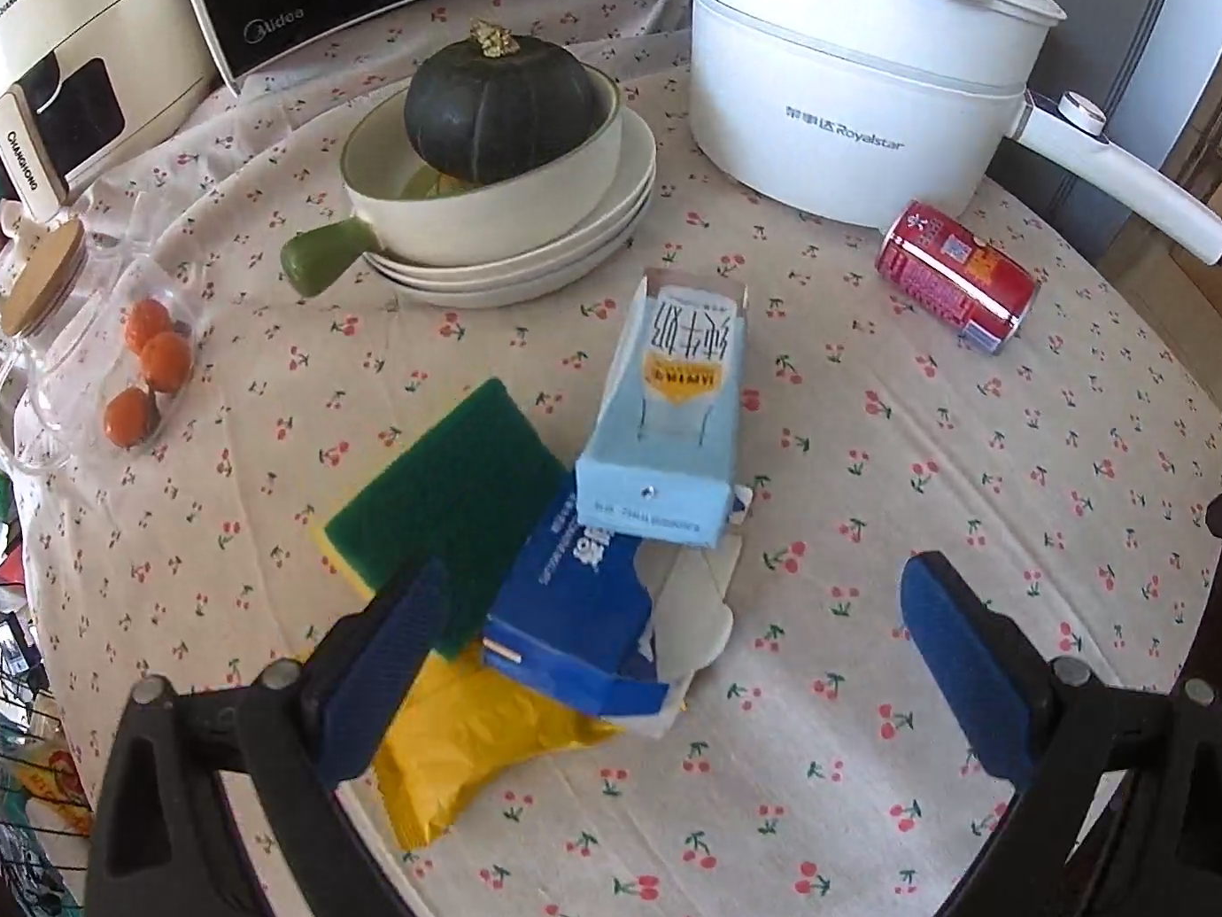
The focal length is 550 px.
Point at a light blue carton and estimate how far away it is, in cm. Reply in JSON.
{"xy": [654, 468], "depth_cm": 15.6}
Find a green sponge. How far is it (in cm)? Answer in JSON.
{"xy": [467, 492], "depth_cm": 16.7}
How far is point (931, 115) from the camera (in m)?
0.229
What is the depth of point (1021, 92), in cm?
23.5
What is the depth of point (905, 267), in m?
0.261
